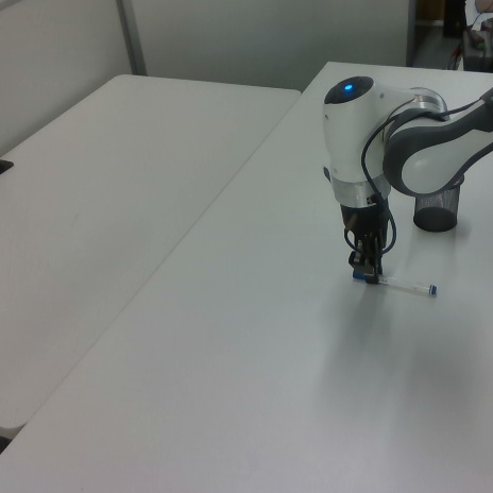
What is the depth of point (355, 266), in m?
1.02
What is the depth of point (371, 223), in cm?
98.6
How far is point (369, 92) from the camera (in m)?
0.86
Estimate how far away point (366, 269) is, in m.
1.02
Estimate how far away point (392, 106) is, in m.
0.88
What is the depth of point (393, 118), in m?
0.88
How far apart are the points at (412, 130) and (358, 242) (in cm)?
24.5
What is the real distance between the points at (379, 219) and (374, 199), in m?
0.05
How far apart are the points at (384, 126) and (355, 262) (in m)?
0.22
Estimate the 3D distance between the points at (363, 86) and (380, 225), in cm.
22.8
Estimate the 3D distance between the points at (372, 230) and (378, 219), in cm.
2.0
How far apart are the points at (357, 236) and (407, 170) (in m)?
0.21
